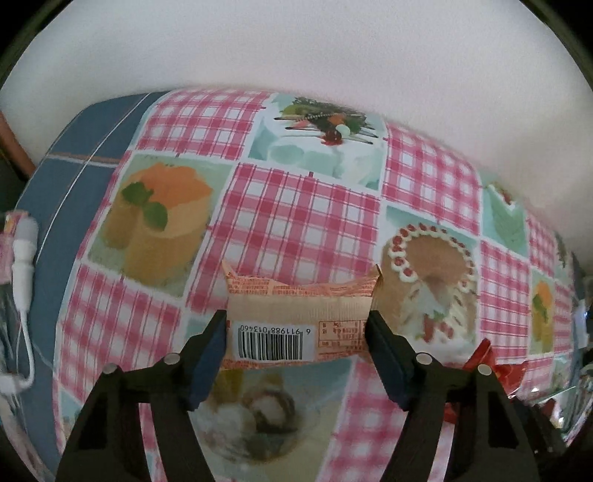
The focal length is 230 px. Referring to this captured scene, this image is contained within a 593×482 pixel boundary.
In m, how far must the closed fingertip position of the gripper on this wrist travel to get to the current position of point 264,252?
0.049

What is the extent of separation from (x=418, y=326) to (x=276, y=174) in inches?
6.39

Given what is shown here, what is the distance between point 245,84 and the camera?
21.7 cm

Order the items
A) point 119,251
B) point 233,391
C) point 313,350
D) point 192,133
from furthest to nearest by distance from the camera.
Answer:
1. point 192,133
2. point 119,251
3. point 233,391
4. point 313,350

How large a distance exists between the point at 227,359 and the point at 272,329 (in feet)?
0.097

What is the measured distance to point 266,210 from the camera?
0.166m

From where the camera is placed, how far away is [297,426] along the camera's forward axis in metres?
0.119

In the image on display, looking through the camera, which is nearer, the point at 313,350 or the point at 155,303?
the point at 313,350

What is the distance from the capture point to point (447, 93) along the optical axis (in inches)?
6.21

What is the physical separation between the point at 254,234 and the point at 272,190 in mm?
38

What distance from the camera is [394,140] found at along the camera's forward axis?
18.4 centimetres

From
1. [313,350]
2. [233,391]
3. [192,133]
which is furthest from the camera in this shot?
[192,133]

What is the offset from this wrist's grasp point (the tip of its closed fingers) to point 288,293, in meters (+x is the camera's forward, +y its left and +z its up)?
(-0.026, 0.003, 0.017)

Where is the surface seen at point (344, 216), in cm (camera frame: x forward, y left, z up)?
(17.0, -3.7, 2.9)

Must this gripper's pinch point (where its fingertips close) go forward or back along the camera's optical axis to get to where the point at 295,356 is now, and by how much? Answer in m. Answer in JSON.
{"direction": "back", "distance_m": 0.032}

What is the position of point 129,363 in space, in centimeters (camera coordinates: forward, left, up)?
(11.8, 12.0, -7.9)

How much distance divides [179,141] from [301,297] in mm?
182

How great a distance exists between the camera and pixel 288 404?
0.124 meters

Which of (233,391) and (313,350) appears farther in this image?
(233,391)

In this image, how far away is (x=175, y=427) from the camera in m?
0.041

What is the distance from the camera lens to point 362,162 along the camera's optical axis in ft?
0.587

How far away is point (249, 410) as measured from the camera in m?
0.120

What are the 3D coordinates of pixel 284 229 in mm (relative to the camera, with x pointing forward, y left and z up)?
(163, 8, 18)

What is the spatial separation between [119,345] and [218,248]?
4.28 inches

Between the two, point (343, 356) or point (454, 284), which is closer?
point (343, 356)

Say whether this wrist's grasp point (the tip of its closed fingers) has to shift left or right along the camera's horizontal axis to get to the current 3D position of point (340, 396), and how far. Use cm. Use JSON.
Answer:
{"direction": "right", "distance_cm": 3.0}

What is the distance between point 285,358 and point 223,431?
8.2cm
